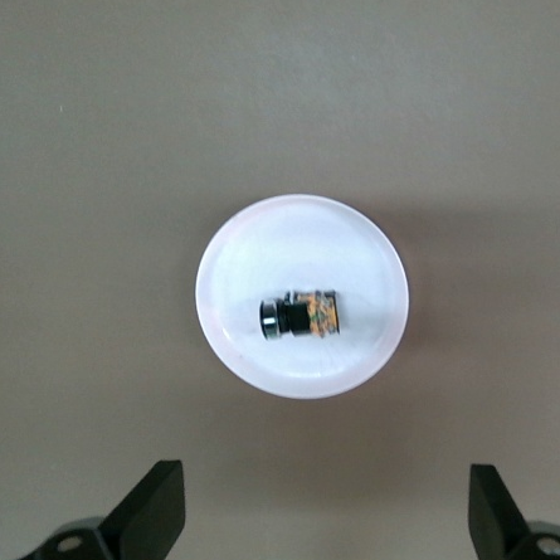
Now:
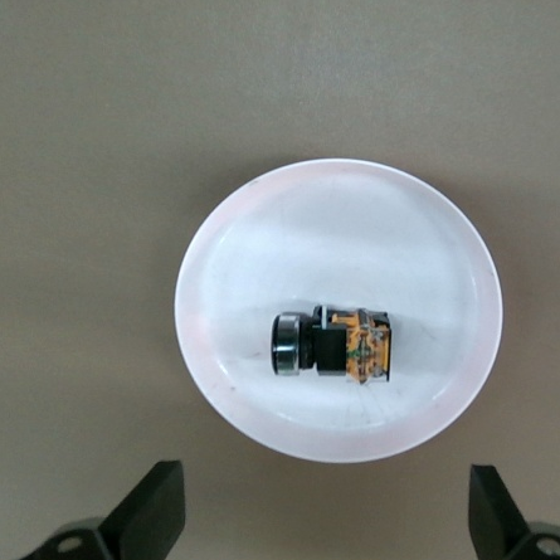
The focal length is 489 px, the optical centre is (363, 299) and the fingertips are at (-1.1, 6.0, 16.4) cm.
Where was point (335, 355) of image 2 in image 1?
[302, 321]
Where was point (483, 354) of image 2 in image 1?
[400, 309]
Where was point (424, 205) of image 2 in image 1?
[349, 220]
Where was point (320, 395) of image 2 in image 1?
[298, 351]
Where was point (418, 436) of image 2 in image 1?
[368, 371]
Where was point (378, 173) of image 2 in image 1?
[315, 202]
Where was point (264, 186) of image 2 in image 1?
[243, 219]
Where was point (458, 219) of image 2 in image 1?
[370, 226]
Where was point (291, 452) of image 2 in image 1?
[285, 392]
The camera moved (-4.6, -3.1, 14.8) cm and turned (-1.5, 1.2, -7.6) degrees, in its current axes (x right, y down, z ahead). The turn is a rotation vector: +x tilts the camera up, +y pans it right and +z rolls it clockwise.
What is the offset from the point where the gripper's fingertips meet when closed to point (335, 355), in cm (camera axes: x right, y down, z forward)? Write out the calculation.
Same point in image 1: (302, 321)
Lens distortion: small
Without the rotation = (302, 321) rotated by (1.5, -1.2, 7.6) degrees = (290, 299)
Disparity in y = 299 - 355 = -56 px
Pixels from centre = 299 - 299 = 0 px
Depth = (focal length × move down - pixels from centre × move ahead) / disparity = (489 × (-3.1) - 0 × 14.8) / (-56) = (-1515.9 - 0) / (-56) = -1515.9 / (-56) = 27.1 cm
Right of the camera = (x - centre x) × depth / focal length = (335 - 363) × 27.1 / 489 = -1.6 cm
Down from the camera = (y - centre y) × depth / focal length = (355 - 299) × 27.1 / 489 = 3.1 cm
Offset = (right, down, depth) - fingertips = (-1.6, 3.1, 27.1) - (-1.1, 6.0, 16.4) = (-0.5, -2.9, 10.7) cm
Between the fingers? no
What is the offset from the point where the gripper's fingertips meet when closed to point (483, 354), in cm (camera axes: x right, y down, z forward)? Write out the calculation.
Same point in image 1: (400, 309)
Lens distortion: small
Without the rotation = (400, 309) rotated by (1.5, -1.2, 7.6) degrees = (389, 300)
Disparity in x = 389 - 483 = -94 px
Pixels from centre = 389 - 363 = 26 px
Depth = (focal length × move right - pixels from centre × move ahead) / disparity = (489 × (-4.6) - 26 × 14.8) / (-94) = (-2249.4 - 384.8) / (-94) = -2634.2 / (-94) = 28.0 cm
Right of the camera = (x - centre x) × depth / focal length = (483 - 363) × 28.0 / 489 = 6.9 cm
Down from the camera = (y - centre y) × depth / focal length = (354 - 299) × 28.0 / 489 = 3.1 cm
Offset = (right, down, depth) - fingertips = (6.9, 3.1, 28.0) - (-1.1, 6.0, 16.4) = (8.0, -2.9, 11.6) cm
Between the fingers? no
